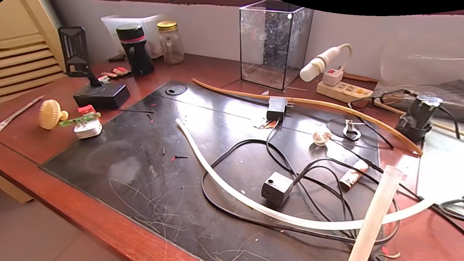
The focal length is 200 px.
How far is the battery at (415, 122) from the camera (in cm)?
39.1
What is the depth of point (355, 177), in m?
0.340
